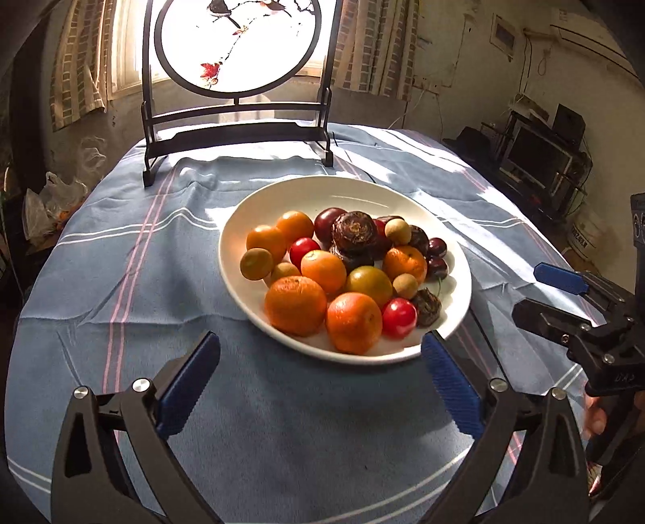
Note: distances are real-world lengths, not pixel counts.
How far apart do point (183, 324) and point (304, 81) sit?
3.743 feet

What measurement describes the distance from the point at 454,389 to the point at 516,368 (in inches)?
7.69

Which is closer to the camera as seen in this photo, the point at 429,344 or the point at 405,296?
the point at 429,344

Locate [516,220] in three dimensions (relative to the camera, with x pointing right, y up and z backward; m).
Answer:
(0.413, 0.092, -0.395)

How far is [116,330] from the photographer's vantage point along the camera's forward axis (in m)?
0.162

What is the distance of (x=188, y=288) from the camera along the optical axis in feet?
0.637

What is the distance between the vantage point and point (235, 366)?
162 millimetres

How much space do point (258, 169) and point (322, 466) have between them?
421mm

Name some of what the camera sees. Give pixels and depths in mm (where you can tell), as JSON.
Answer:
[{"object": "blue cloth", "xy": [282, 423], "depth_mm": 141}, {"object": "dark monitor", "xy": [540, 154]}, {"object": "dark wooden stand", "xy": [238, 128], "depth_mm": 404}]

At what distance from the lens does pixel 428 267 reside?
234mm

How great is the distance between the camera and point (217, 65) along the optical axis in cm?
29.6

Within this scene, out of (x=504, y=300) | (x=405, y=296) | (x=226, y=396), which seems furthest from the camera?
(x=504, y=300)

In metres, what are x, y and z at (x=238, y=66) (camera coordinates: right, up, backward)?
(-0.144, 0.350, -0.316)

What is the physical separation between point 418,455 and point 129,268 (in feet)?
1.052

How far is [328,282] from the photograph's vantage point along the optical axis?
0.192 metres

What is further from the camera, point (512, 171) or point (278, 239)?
point (512, 171)

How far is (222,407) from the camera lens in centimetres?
14.3

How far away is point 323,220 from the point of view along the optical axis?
244 millimetres
